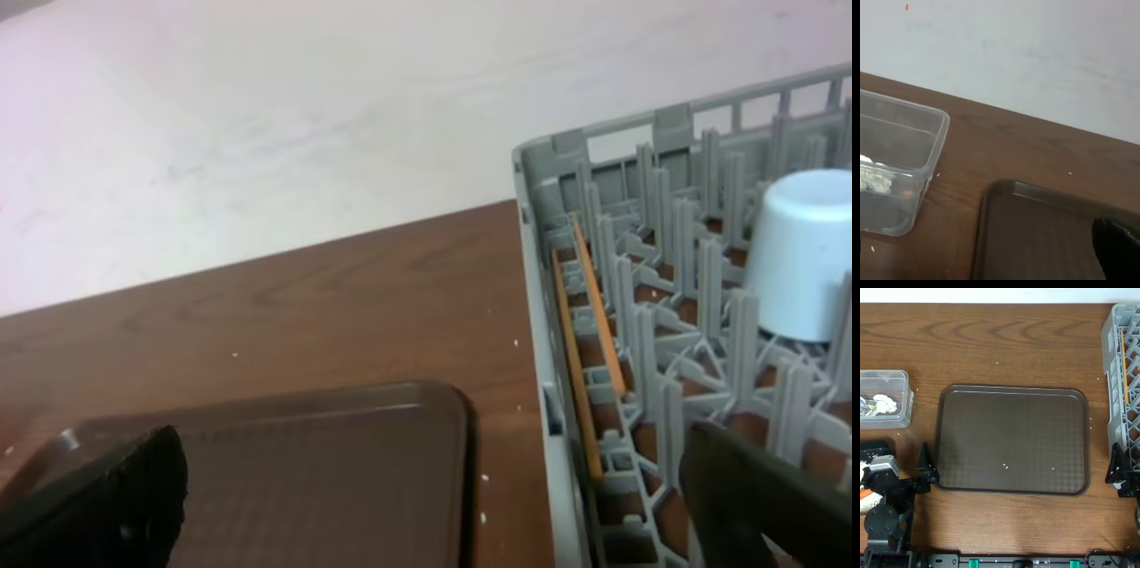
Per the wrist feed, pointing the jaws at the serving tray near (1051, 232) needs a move down.
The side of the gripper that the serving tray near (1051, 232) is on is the right.
